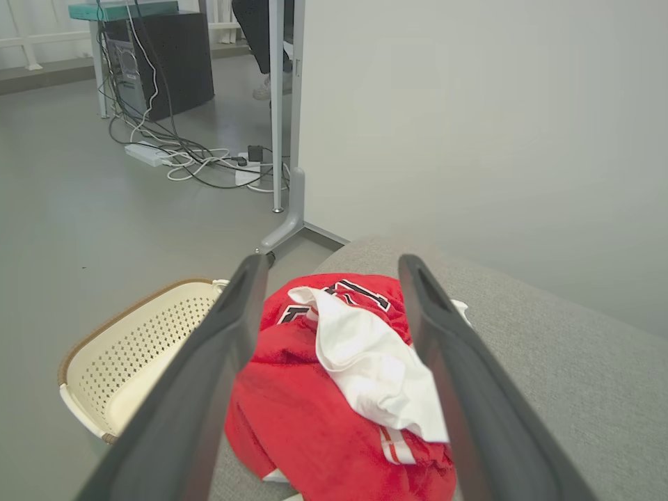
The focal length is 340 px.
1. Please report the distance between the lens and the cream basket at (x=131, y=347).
Roughly 63.6 cm
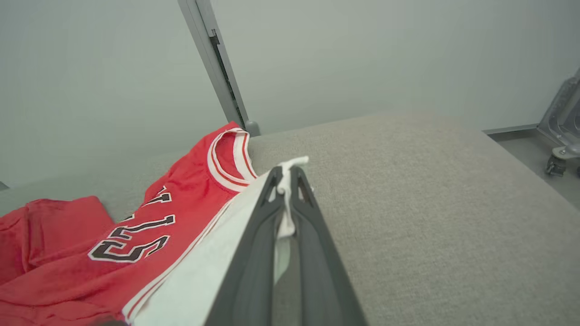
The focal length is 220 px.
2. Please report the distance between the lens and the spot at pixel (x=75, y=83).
Roughly 57.0 cm
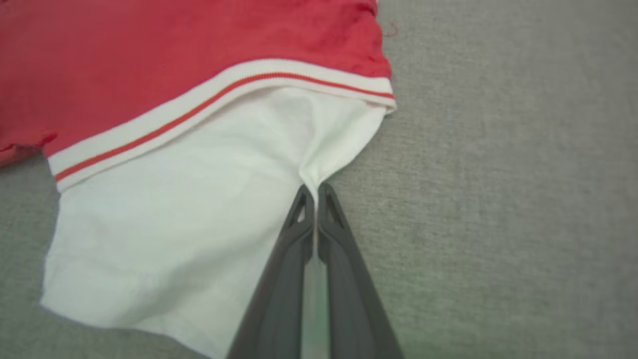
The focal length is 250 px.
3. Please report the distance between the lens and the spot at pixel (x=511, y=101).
Roughly 11.8 cm
